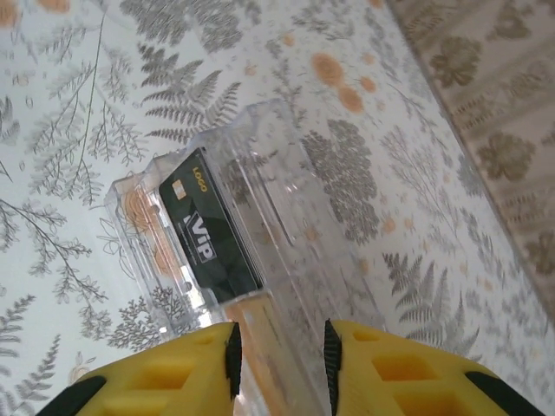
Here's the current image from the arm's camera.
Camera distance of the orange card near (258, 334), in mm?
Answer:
Around 200mm.
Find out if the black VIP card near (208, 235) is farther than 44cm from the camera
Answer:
No
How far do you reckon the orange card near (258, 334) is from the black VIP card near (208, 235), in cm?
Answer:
Straight line: 6.6cm.
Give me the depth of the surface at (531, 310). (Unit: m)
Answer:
Approximately 0.411m.
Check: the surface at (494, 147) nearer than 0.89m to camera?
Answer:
Yes
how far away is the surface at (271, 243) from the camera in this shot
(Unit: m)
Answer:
Estimated at 0.282m.
